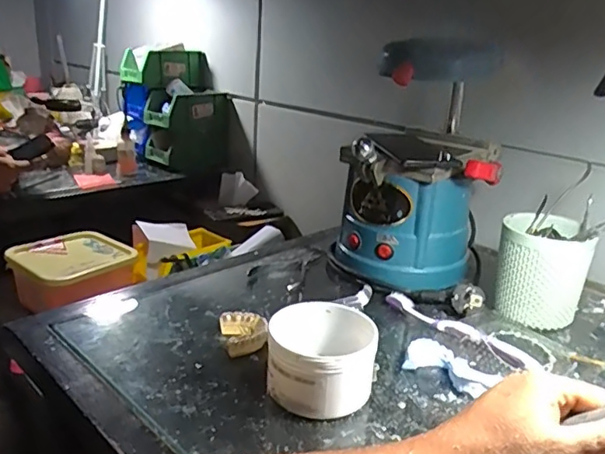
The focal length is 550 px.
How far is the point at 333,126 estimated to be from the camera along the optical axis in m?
1.206

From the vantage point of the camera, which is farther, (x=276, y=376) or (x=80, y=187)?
(x=80, y=187)

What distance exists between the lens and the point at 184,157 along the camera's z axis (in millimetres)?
1270

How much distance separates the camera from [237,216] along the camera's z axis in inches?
45.50

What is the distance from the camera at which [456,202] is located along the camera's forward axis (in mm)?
657

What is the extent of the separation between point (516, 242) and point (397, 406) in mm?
233

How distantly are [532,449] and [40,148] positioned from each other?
953 millimetres

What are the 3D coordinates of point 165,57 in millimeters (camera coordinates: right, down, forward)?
(-314, -389, 1250)

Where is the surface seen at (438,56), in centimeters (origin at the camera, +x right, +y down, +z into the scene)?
(15.7, -19.7, 63.1)

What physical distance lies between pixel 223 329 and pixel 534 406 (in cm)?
32.0

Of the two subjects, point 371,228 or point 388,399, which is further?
point 371,228

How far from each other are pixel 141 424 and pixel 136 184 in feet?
2.550

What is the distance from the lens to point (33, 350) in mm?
501

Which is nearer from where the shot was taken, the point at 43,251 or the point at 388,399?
the point at 388,399

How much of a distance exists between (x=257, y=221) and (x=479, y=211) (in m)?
0.494

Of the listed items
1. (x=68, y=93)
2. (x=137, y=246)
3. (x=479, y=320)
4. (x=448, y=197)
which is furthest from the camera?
(x=68, y=93)

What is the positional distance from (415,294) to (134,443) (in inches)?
14.30

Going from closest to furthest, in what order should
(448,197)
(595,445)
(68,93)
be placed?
(595,445) < (448,197) < (68,93)

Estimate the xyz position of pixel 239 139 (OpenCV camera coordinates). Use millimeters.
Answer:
(-156, -215, 1343)

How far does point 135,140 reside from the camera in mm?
1252

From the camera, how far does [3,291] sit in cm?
101.9

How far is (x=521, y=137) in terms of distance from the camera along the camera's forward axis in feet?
2.546

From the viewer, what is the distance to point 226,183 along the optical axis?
1.197 meters
